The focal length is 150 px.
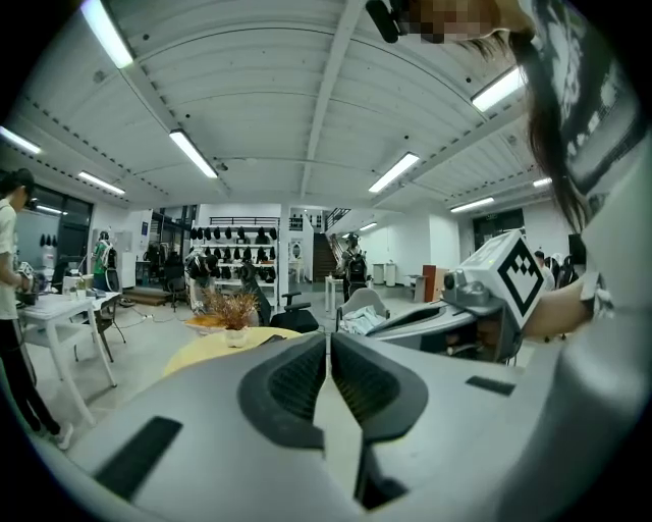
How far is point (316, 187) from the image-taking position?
11.325ft

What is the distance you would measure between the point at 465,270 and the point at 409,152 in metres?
2.243

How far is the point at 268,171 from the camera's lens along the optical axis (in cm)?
272.6

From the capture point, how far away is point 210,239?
2834mm

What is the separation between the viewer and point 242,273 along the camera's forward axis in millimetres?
1337

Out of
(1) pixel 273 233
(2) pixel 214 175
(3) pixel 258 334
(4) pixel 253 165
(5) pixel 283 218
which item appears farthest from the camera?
(5) pixel 283 218

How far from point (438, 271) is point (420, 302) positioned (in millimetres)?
919

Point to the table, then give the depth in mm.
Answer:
(219, 347), 513 mm

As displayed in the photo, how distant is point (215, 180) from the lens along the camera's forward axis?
8.466 feet

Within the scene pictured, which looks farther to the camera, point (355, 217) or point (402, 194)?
point (355, 217)

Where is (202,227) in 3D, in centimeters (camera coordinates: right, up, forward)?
(-272.2, 65.8, 275.4)

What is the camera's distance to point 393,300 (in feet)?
12.491

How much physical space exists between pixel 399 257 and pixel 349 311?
3.689 m

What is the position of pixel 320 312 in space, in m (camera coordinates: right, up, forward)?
(-0.157, -1.157, 3.152)

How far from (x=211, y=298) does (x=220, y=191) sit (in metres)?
3.581

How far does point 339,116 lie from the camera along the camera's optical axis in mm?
1493

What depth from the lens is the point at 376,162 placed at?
95.74 inches

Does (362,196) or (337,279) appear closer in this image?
(337,279)
